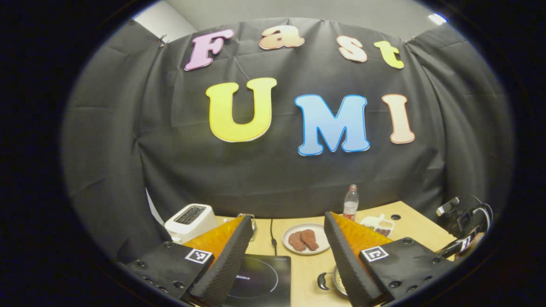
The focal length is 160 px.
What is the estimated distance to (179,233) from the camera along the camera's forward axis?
1.250ft

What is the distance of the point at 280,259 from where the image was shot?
398 mm

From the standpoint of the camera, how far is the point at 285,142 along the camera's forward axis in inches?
27.76

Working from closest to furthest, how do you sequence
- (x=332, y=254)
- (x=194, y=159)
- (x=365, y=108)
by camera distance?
(x=332, y=254)
(x=365, y=108)
(x=194, y=159)

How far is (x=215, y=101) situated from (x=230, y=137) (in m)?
0.224

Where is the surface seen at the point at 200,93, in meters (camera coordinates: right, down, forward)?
(-0.398, -0.362, 0.703)

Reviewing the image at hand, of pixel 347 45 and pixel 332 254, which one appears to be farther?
pixel 347 45

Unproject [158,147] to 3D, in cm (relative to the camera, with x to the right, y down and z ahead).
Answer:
(-70.9, -3.4, 74.4)

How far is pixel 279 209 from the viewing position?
0.755 m

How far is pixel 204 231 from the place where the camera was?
489mm

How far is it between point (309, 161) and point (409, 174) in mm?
676

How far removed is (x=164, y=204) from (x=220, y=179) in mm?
519

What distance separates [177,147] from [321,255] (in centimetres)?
91.2

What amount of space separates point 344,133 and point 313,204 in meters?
0.444

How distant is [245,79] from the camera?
69.8cm

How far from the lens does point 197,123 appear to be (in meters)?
0.716

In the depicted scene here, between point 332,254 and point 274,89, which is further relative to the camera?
point 274,89

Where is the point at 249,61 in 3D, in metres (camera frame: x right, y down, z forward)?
(-0.143, -0.575, 0.696)

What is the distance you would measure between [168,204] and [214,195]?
39.7 centimetres

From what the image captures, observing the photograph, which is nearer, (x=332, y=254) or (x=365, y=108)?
(x=332, y=254)

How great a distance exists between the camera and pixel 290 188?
735 millimetres

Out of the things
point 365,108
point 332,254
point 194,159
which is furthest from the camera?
point 194,159

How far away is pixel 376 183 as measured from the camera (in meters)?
0.682
